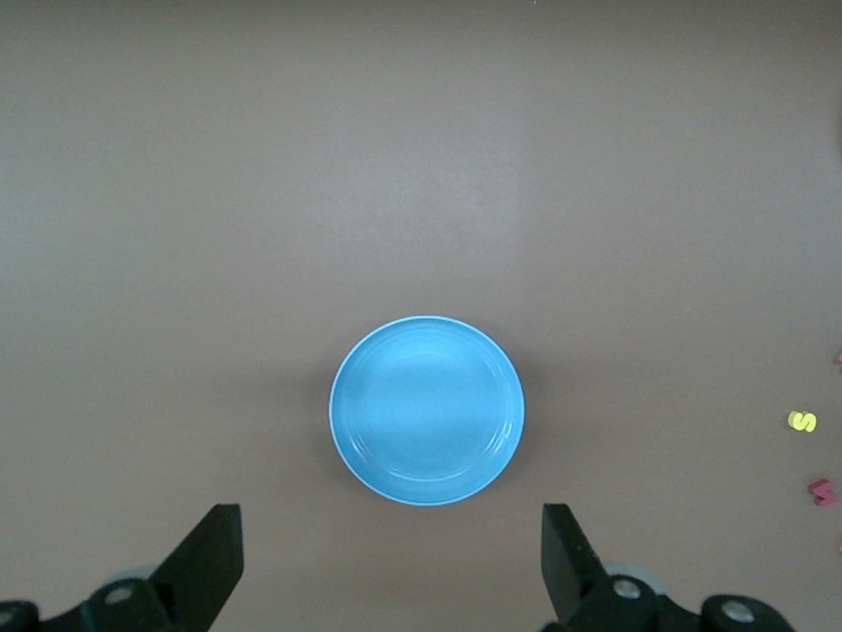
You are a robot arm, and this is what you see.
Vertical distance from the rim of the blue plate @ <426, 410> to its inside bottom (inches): 0.7
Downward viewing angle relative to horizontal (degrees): 85
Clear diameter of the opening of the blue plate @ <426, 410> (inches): 7.3
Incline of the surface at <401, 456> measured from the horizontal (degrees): 2
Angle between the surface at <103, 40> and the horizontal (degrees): 0
